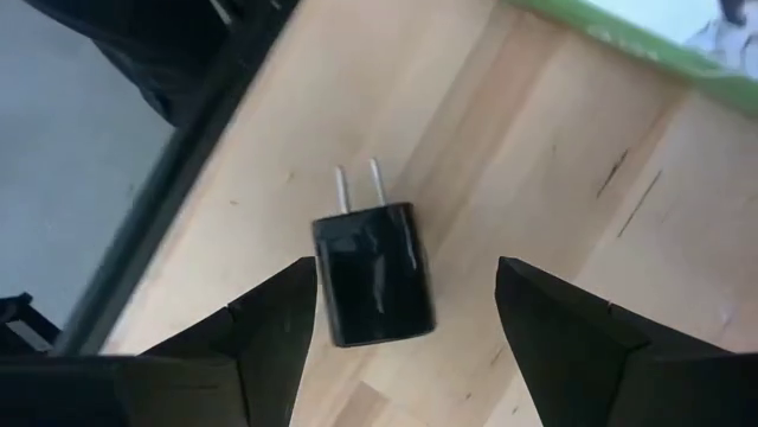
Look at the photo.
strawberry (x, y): Can't see any strawberry
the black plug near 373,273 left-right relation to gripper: Left
